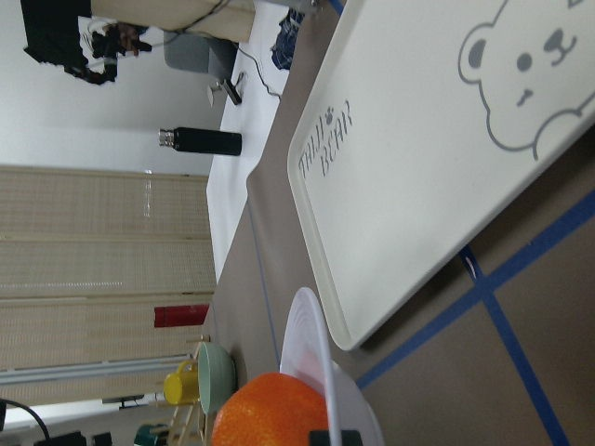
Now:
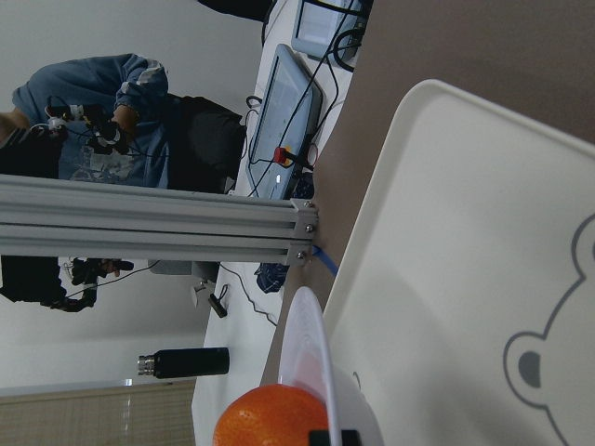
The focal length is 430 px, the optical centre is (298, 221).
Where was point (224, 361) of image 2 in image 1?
[237, 145]
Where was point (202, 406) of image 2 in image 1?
[215, 188]
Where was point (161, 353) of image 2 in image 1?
[180, 130]
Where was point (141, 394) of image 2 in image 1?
[161, 181]
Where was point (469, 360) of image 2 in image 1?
[434, 61]
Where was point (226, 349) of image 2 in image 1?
[239, 135]
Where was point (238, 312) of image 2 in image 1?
[252, 99]
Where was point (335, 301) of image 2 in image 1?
[337, 39]
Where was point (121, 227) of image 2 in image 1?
out of view
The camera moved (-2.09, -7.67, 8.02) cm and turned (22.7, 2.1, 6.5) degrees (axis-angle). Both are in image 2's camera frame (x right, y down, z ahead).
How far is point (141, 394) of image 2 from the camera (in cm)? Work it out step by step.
Same point in image 1: (161, 181)
Lens distortion: small
Corrected for the turn = (161, 181) rotated by (-22.7, -2.1, -6.5) degrees = (142, 374)
Parallax in y = 374 - 394 = -20 px
Pixels from centre = 374 - 221 = 153 px
Depth = (focal length · move down - pixels from centre · move ahead) / parallax = (430 · (-7.67) - 153 · 8.02) / (-20) = (-3298.1 - 1227.06) / (-20) = -4525.16 / (-20) = 226.3 cm
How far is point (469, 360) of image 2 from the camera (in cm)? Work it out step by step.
Same point in image 1: (434, 61)
Lens distortion: small
Corrected for the turn = (434, 61) rotated by (-22.7, -2.1, -6.5) degrees = (400, 226)
Parallax in y = 226 - 360 = -134 px
Pixels from centre = 226 - 221 = 5 px
Depth = (focal length · move down - pixels from centre · move ahead) / parallax = (430 · (-7.67) - 5 · 8.02) / (-134) = (-3298.1 - 40.1) / (-134) = -3338.2 / (-134) = 24.9 cm
